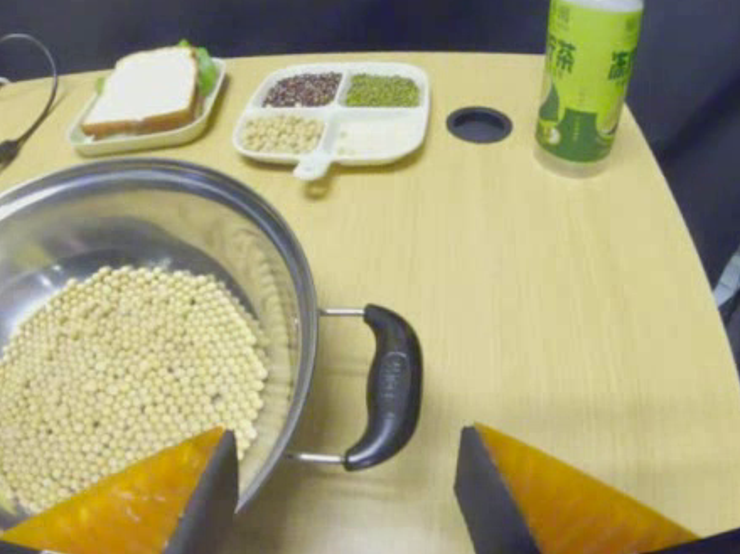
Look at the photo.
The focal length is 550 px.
[request] Need depth of the spot at 80,32 from the camera. In mm, please. No need to be exact. Answer in a sentence.
[reply] The depth of the spot at 80,32 is 635 millimeters.
[request] Where along the depth axis is the spot at 2,96, counting from the camera? In mm, please. No need to be exact. Answer in a sentence.
[reply] The depth of the spot at 2,96 is 570 millimeters.
[request] how far apart the spot at 2,96 and the spot at 258,216
In mm, please. No need to be exact. Answer in a sentence.
[reply] A string stretched from the spot at 2,96 to the spot at 258,216 would measure 587 millimeters.
[request] What's the range from the camera to the spot at 186,458? In mm, please. No need to be exact. Answer in a sentence.
[reply] In camera coordinates, the spot at 186,458 has a depth of 125 millimeters.
[request] Compare the spot at 258,216 with the spot at 568,56: which one is closer to the camera? Answer in a sentence.
[reply] In the depth comparison of the spot at 258,216 and the spot at 568,56, the closer one is the spot at 258,216.
[request] Estimate depth: the spot at 396,467. In mm, please. No need to be exact. Answer in a sentence.
[reply] The spot at 396,467 is at a depth of 253 millimeters.
